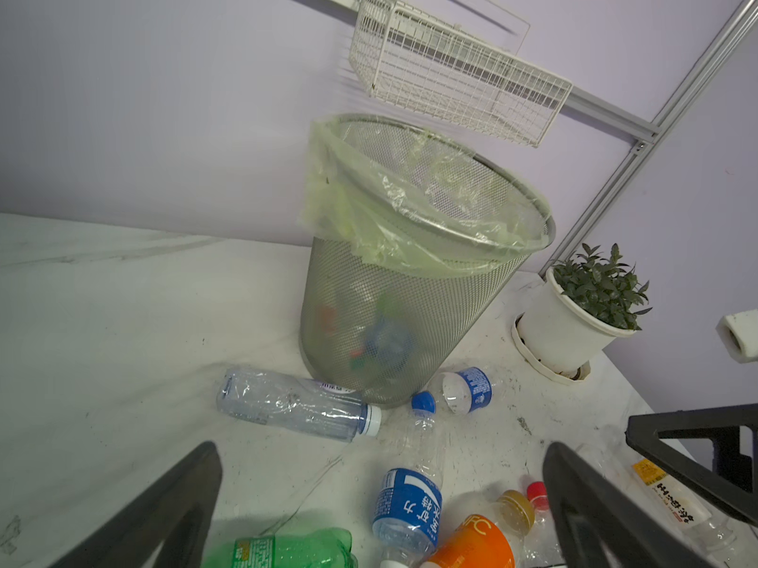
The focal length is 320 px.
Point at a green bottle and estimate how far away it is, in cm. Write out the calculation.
Position in the image: (322, 549)
Endpoints: (217, 547), (351, 547)
Size in pixels = 351 - 217 = 134 px
True size ≈ 10.7 cm
Distance from the camera = focal length · true size / size in pixels = 320 · 10.7 / 134 = 25.6 cm
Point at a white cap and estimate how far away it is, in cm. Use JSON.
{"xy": [372, 421], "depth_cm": 38.2}
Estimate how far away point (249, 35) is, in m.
0.432
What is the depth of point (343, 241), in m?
0.289
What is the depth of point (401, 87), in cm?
52.2
